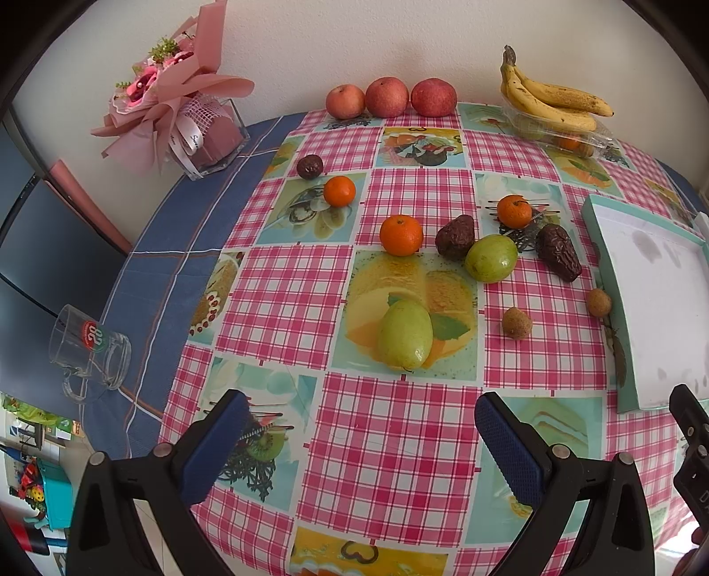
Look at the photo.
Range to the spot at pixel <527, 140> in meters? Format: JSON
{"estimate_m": 0.296}
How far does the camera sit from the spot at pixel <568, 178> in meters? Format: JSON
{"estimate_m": 0.240}
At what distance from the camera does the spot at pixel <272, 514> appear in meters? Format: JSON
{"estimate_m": 0.162}
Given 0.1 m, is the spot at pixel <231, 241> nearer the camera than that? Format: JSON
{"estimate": false}
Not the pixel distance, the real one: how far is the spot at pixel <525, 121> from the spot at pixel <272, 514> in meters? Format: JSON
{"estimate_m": 0.527}
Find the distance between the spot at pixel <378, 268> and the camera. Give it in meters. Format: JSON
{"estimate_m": 0.243}
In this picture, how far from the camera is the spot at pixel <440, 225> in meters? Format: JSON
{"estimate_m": 0.251}
